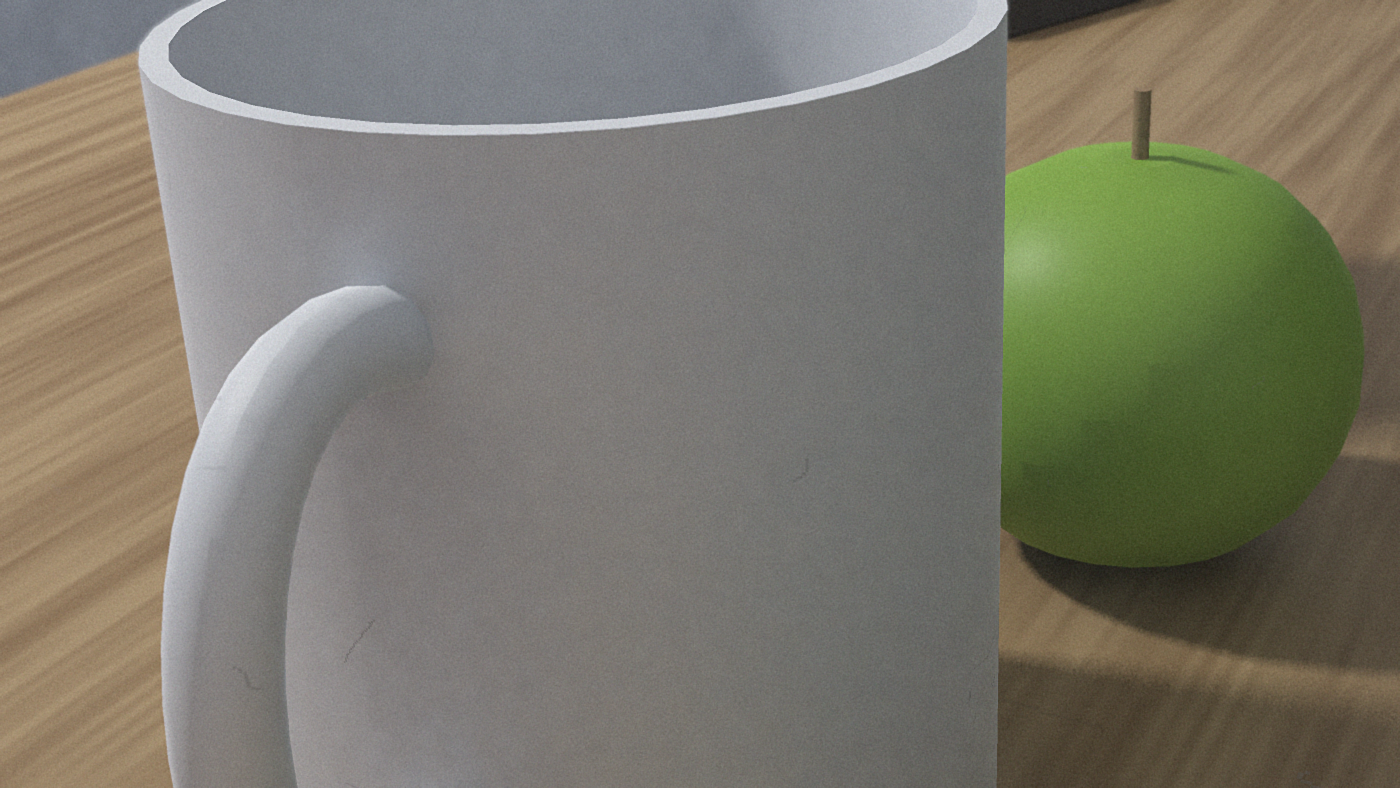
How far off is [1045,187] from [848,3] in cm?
5.6

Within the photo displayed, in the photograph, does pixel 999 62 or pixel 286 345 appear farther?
pixel 999 62

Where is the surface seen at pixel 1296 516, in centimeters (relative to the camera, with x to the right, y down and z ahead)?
(9.4, 1.9, 31.7)

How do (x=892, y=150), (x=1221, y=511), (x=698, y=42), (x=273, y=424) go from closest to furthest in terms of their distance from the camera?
(x=273, y=424)
(x=892, y=150)
(x=698, y=42)
(x=1221, y=511)

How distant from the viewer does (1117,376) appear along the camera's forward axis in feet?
0.89

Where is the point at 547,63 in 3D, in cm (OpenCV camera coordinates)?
(-2.0, -4.3, 26.0)

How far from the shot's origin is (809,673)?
20.1 cm

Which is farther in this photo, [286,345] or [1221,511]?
[1221,511]

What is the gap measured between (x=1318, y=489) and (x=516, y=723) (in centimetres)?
17.4

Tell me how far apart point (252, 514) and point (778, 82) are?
4.59 inches

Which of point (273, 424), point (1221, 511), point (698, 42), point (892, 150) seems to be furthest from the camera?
point (1221, 511)

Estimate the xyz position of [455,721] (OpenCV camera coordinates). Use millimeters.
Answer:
(-24, 33, 200)

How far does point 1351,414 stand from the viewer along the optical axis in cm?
28.7

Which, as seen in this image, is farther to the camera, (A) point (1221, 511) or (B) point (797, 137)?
(A) point (1221, 511)

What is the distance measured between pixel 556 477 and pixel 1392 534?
0.17 m

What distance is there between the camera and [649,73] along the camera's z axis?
0.26 meters

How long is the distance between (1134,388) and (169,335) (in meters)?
0.22

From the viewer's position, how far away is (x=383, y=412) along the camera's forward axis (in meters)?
0.19

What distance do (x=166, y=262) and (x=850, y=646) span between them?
0.949 ft

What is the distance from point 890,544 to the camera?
202 millimetres

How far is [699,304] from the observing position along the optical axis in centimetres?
18.1

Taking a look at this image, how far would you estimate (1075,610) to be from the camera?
0.29 m

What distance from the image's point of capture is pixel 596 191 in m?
0.17
